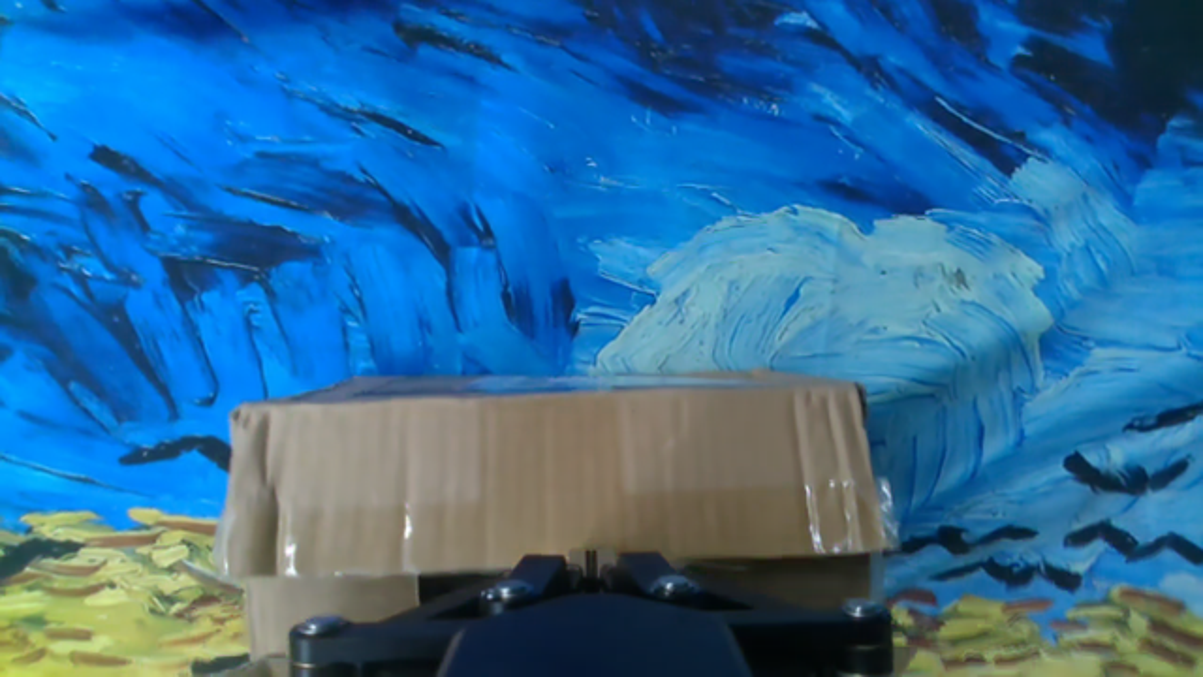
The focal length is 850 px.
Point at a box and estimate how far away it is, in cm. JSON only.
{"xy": [410, 478], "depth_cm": 27.6}
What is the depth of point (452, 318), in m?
0.423
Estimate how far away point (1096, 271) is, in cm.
42.7
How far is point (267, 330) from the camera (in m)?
0.421
